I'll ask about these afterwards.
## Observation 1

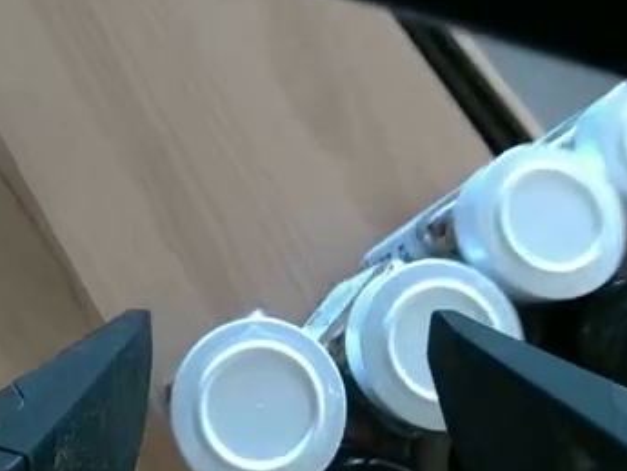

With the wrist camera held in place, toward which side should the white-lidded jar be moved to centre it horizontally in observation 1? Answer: left
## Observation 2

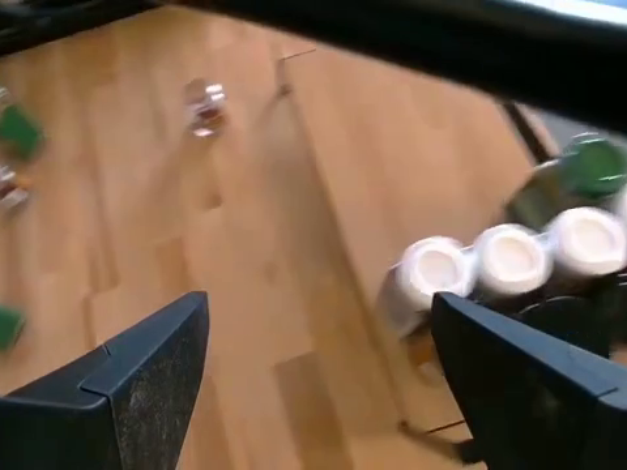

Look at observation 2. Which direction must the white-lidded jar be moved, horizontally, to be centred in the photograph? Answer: left
